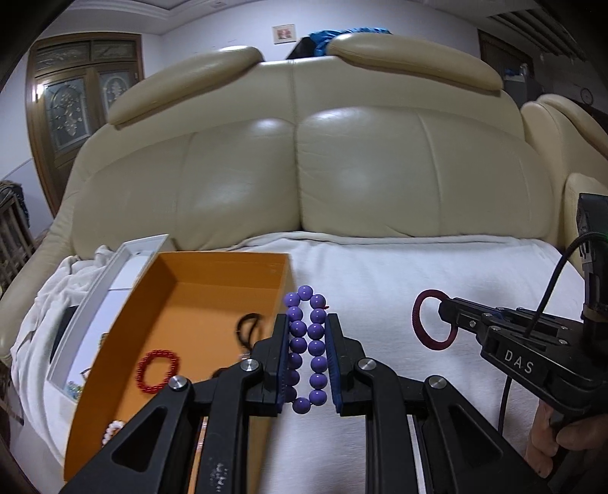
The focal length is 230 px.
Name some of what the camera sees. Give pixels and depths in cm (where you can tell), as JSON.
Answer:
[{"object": "orange box", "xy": [213, 274], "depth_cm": 29.9}, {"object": "purple bead bracelet", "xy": [306, 352]}]

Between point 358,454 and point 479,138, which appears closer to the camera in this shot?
point 358,454

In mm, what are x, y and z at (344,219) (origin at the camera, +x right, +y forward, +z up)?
(69, 391, 72)

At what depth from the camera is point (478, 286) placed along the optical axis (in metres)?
0.26

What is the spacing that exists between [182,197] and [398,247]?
1.329 feet

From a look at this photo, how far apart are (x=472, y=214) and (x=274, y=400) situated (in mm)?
441

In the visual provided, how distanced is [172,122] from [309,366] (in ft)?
2.08

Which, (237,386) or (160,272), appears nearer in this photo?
(237,386)

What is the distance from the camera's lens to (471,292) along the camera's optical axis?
25.8 cm

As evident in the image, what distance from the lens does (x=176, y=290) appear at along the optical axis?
1.025 ft

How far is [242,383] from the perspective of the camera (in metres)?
0.07

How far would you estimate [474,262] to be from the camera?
30.7 cm

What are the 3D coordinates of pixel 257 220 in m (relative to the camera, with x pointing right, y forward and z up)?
(-0.084, 0.409, 0.072)

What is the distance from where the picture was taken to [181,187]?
399mm

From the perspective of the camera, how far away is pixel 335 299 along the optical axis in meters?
0.29

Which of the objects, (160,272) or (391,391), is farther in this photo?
(160,272)

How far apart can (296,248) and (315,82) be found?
1.330ft

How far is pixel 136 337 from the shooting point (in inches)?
9.23
